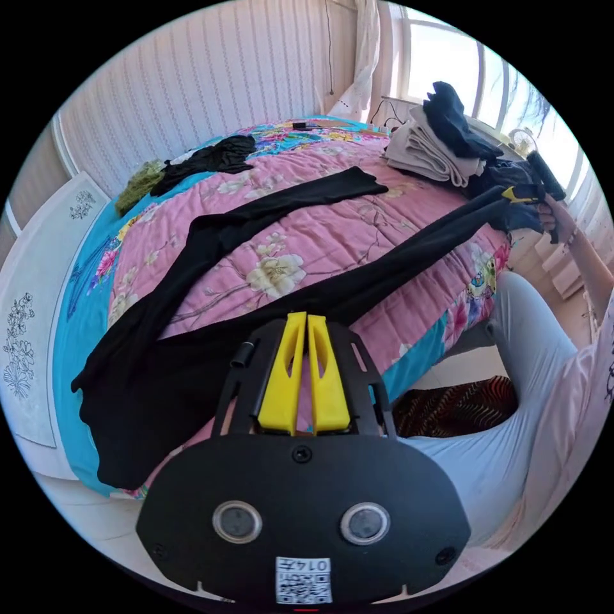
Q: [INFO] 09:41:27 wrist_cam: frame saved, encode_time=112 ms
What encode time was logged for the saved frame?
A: 112 ms
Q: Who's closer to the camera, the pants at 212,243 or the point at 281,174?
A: The pants at 212,243 is closer.
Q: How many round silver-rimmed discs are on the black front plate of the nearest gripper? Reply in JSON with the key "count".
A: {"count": 2}
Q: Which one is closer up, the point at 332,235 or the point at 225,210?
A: Pretty sure it's the point at 332,235.
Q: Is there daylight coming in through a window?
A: Yes, bright daylight is coming in through a window.
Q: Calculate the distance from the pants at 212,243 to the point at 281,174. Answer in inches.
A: They're about 15.1 in apart.
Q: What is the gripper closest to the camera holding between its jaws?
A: Nothing
